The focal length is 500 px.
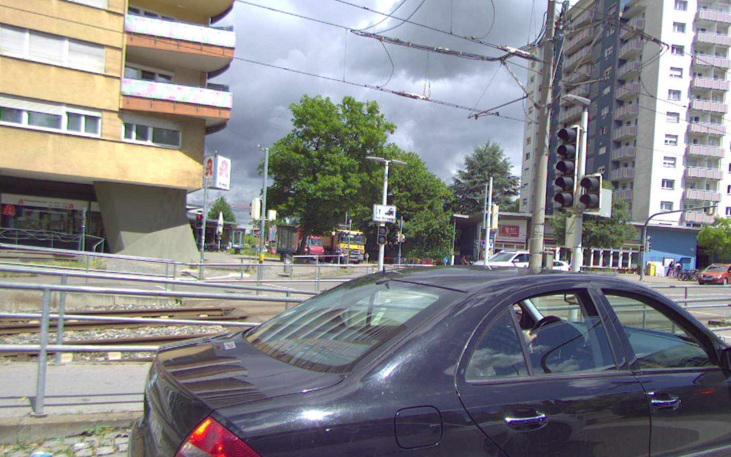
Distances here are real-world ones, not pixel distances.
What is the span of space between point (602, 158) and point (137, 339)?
74.8 metres

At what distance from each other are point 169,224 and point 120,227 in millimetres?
2169

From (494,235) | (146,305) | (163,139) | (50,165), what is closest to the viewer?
(146,305)

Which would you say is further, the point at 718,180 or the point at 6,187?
the point at 718,180

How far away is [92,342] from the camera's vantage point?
7.71 meters

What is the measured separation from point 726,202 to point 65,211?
74.4 meters

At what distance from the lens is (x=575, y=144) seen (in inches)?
346

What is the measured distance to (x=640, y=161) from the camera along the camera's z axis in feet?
216

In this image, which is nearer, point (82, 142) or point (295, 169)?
point (82, 142)

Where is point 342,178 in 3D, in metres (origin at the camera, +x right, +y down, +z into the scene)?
(-1.33, -2.88, 30.70)

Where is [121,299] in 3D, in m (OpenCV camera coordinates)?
(-5.92, 1.68, 12.40)

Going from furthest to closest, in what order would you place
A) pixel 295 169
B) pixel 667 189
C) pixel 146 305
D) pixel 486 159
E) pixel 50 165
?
1. pixel 486 159
2. pixel 667 189
3. pixel 295 169
4. pixel 50 165
5. pixel 146 305

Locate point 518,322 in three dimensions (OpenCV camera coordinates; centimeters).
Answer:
(126, 74, 406)

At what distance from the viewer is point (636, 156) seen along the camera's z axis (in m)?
66.6

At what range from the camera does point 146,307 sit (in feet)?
37.3

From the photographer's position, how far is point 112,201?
2466 centimetres

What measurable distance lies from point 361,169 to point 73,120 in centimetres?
1508

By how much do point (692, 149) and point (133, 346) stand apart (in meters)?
73.5

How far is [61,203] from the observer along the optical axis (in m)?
26.1

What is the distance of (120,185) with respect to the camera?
2477 centimetres

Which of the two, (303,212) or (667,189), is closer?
(303,212)

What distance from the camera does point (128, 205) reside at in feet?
81.7

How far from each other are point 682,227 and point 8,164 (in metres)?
66.6
